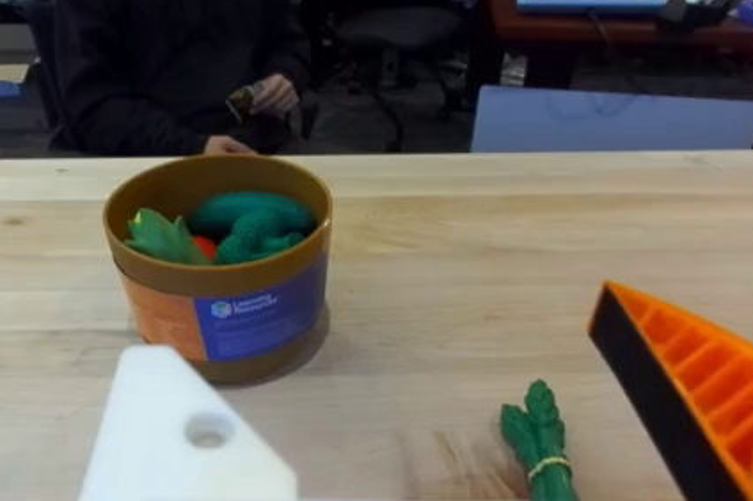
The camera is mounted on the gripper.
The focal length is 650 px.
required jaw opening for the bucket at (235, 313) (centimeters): 11.9
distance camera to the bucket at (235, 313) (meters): 0.360
